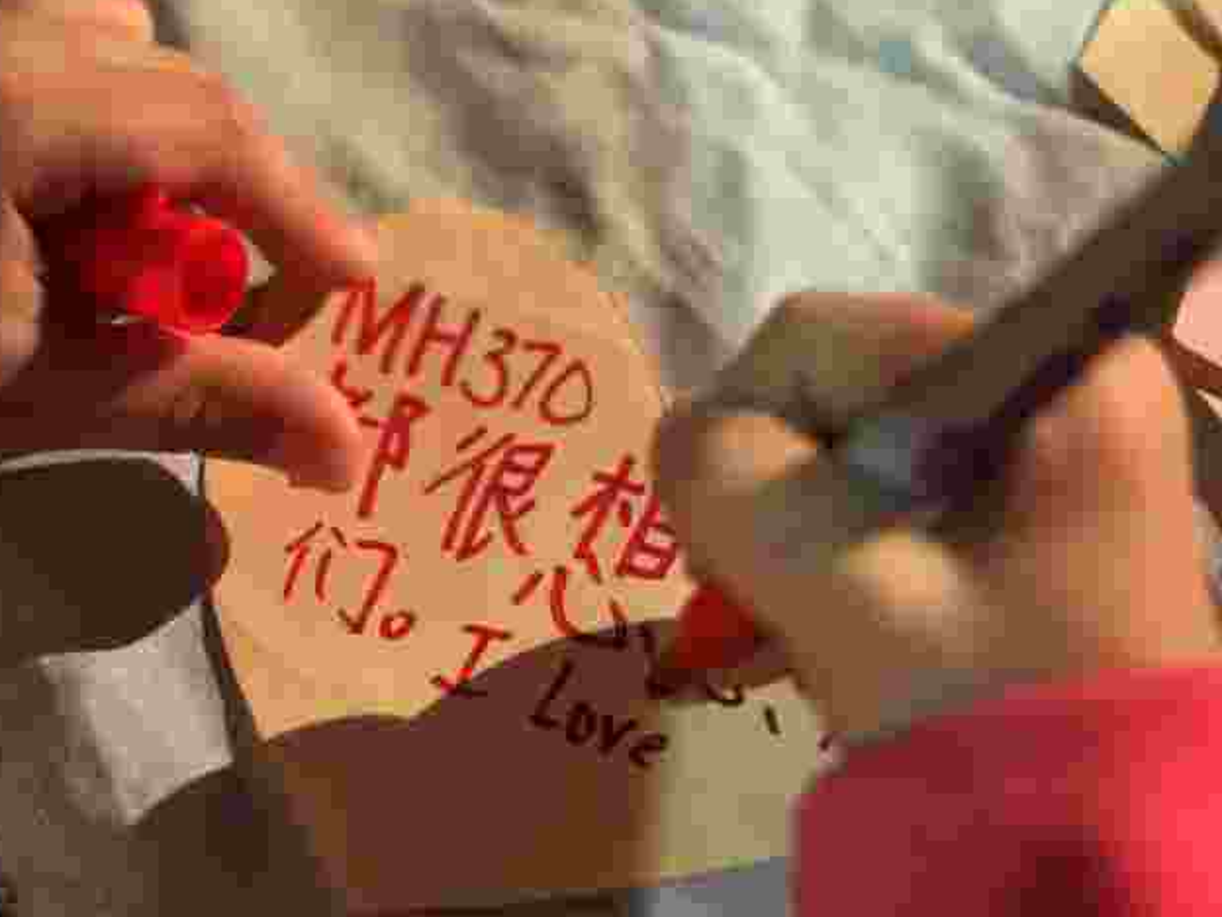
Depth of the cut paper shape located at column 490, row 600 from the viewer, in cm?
46.8 centimetres

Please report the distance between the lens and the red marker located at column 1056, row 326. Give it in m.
0.364 metres

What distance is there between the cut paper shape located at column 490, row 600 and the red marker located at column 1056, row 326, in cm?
13.9 centimetres

